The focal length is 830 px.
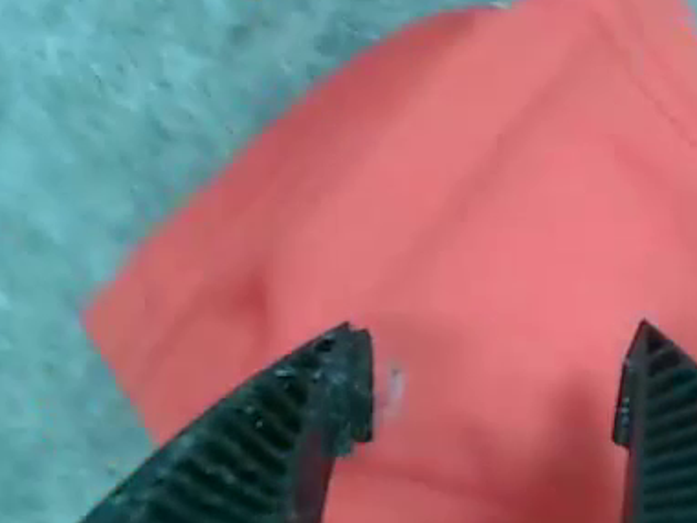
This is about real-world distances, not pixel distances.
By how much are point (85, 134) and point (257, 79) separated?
36 mm

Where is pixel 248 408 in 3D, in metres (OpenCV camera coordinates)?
(-0.013, 0.019, 0.113)

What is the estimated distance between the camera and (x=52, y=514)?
191mm

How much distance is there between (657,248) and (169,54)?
0.350 feet

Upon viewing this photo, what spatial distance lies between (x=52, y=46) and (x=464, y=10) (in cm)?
8.3

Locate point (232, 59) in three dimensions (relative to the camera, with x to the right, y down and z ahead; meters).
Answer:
(-0.024, -0.041, 0.173)

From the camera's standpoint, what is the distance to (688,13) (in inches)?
6.74

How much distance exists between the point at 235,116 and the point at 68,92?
0.032m

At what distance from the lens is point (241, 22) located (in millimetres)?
172

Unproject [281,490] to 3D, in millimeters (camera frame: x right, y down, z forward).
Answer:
(-8, 27, 100)

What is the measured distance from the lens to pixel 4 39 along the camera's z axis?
170mm

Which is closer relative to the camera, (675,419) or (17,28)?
(675,419)

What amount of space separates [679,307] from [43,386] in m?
0.134

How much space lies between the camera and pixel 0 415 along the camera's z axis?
0.610ft

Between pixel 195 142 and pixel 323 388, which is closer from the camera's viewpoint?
pixel 323 388

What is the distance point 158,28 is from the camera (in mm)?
171

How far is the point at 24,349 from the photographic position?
0.183m

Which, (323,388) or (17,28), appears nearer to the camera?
(323,388)

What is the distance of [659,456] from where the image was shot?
0.099 meters

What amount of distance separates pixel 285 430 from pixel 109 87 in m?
0.094

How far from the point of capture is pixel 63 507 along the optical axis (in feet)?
0.626
